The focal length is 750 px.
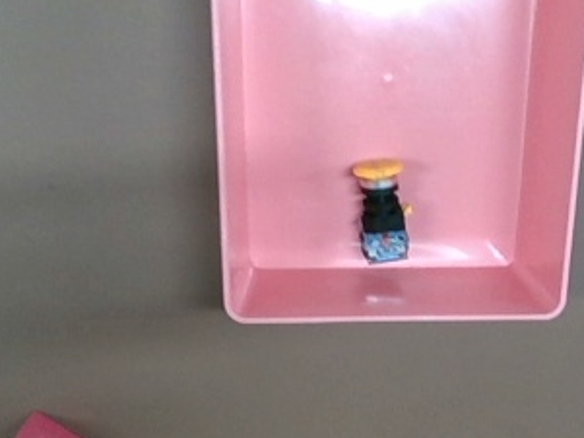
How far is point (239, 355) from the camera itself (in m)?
0.643

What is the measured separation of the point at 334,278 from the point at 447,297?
9.2 cm

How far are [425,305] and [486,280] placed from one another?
7.2cm

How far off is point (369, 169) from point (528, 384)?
9.51 inches

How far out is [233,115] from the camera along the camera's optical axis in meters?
0.562

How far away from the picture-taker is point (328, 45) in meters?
0.584

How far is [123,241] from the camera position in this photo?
622 millimetres

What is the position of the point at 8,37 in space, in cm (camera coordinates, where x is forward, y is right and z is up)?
(58.7, -21.3, 13.5)

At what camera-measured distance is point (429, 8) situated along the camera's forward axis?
576 millimetres

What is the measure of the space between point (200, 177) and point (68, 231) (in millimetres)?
118

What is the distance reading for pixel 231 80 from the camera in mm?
554

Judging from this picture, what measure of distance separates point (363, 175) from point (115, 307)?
0.236 meters

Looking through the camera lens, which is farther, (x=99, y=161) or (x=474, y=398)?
(x=474, y=398)

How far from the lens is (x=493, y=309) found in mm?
540

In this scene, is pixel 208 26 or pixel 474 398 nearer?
pixel 208 26

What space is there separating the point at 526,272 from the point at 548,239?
0.143ft

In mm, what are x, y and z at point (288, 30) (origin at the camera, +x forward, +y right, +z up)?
(582, -2, 141)

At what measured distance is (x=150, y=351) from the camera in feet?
2.110

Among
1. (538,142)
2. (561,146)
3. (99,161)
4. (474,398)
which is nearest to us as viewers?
(561,146)

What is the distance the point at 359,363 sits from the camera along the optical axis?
64.2cm

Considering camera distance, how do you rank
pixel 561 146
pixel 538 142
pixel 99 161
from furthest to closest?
pixel 99 161 > pixel 538 142 > pixel 561 146

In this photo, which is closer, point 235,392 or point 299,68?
point 299,68

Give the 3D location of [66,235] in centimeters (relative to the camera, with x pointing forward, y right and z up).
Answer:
(62.2, -18.4, -1.5)
